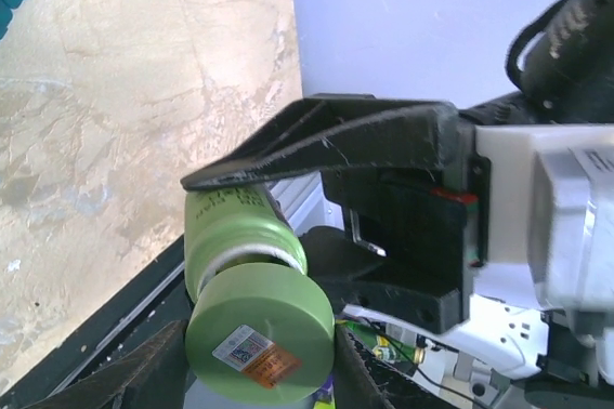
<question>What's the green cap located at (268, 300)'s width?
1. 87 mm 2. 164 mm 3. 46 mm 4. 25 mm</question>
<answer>3</answer>
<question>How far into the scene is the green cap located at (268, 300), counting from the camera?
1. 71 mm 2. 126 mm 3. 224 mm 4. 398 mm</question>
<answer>2</answer>
